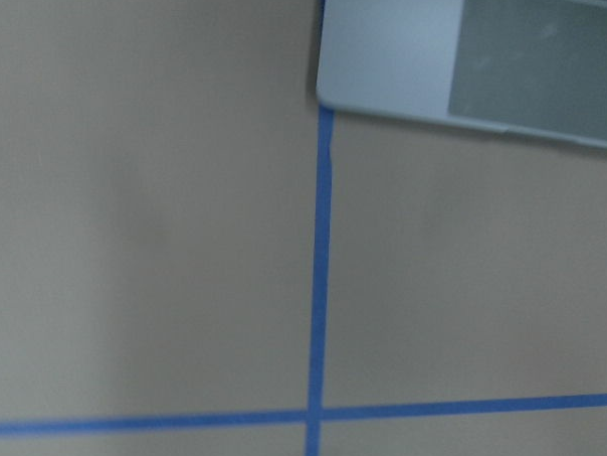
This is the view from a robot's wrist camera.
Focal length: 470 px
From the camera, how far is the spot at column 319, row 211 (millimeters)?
284

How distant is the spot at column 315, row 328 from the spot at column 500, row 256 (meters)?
0.131

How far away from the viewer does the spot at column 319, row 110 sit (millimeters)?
272

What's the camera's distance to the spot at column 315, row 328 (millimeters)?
296

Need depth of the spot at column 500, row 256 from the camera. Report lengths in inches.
12.1

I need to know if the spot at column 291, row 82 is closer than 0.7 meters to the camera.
yes

